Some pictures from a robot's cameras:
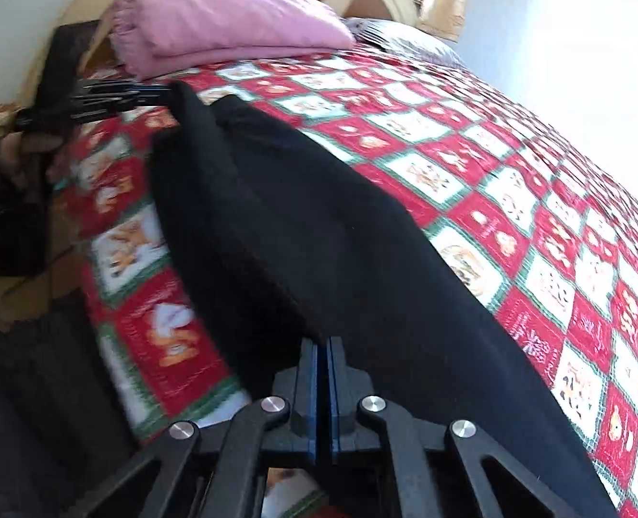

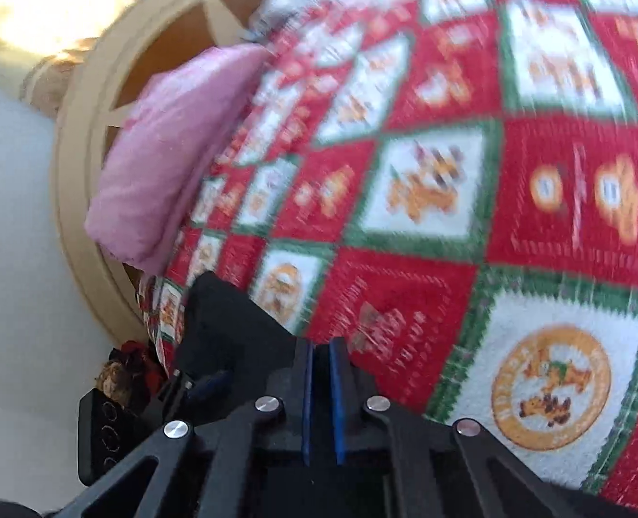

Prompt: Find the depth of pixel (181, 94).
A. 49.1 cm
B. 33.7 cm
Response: A.

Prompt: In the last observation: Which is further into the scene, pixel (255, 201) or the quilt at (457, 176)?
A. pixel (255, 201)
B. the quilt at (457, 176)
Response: A.

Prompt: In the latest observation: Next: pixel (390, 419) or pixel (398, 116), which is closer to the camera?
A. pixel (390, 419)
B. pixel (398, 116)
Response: A.

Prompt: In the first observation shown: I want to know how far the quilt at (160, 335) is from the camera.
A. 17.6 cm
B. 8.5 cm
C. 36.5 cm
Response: A.

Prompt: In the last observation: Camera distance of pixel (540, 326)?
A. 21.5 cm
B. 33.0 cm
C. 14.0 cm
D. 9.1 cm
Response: D.

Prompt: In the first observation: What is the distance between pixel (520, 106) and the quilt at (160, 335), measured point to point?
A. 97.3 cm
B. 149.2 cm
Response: B.

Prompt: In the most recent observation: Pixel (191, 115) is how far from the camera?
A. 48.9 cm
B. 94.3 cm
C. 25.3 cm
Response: A.

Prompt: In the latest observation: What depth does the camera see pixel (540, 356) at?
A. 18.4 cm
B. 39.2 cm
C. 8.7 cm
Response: C.

